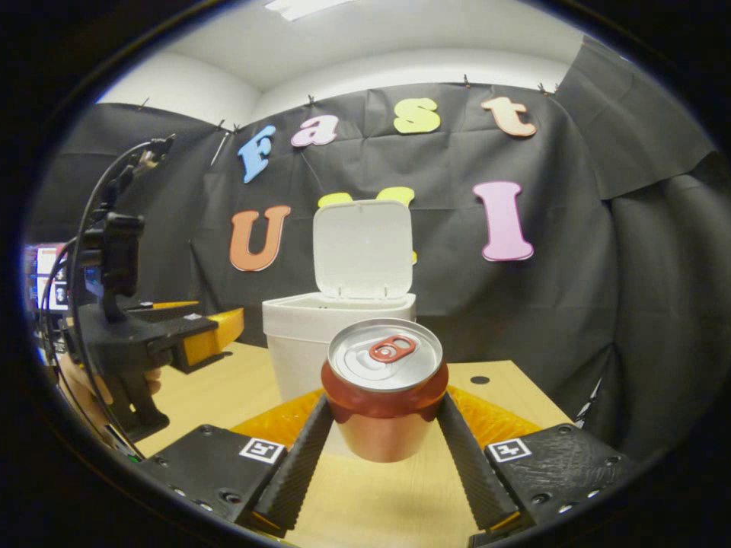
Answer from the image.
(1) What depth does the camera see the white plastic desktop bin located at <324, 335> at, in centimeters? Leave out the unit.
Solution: 26.9
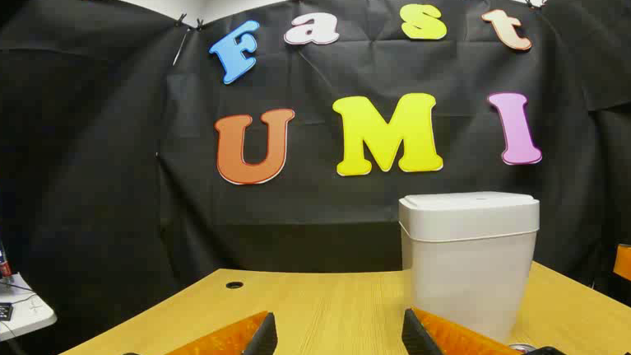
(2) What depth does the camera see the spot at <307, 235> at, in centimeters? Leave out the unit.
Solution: 74.1
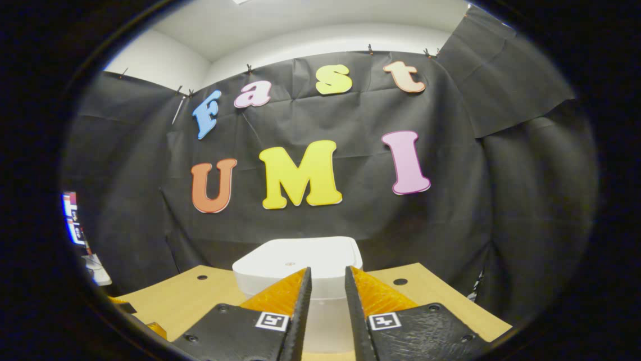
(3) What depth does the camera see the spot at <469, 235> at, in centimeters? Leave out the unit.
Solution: 57.5
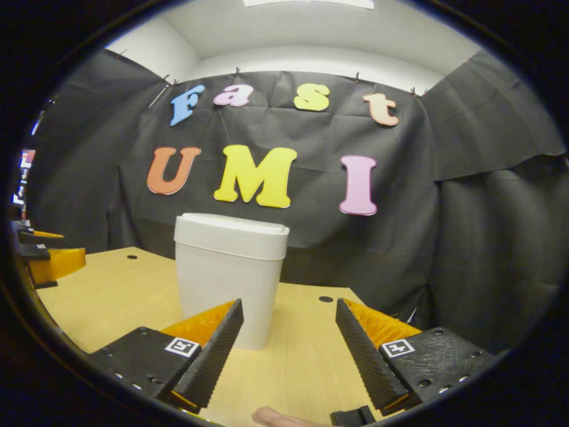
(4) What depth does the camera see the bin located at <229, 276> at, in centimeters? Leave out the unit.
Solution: 27.9
